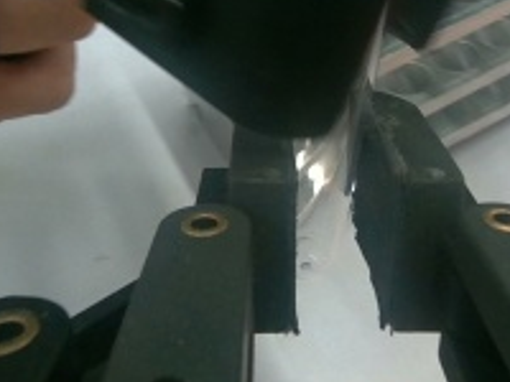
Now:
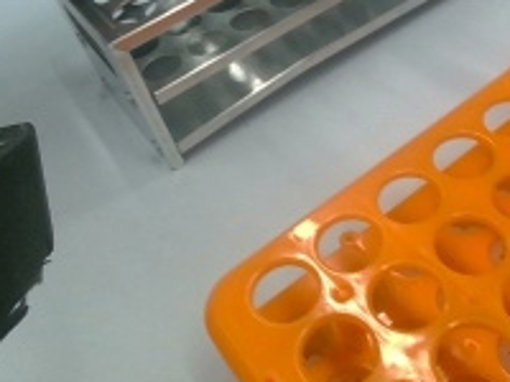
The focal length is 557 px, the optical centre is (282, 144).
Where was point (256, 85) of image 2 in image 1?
hidden
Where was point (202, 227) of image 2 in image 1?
[327, 343]
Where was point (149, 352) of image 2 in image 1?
out of view
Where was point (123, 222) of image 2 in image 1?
hidden
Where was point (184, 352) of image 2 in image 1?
out of view
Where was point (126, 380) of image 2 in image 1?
out of view
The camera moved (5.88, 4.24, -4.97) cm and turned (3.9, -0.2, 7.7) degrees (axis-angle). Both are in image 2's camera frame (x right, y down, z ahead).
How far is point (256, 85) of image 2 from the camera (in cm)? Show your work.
In image 1: hidden, so can't triangulate
Depth by eye ≈ 26.4 cm
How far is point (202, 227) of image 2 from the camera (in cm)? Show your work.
In image 1: (327, 343)
Lens distortion: small
Corrected for the turn = (327, 343) rotated by (-3.9, 0.2, -7.7) degrees = (360, 379)
Disparity in x = 360 - 202 = 158 px
Pixels from centre = 360 - 282 = 78 px
Depth = (focal length × move right - pixels from centre × move ahead) / disparity = (557 × 5.88 - 78 × (-4.97)) / 158 = (3275.16 - (-387.66)) / 158 = 3662.82 / 158 = 23.2 cm
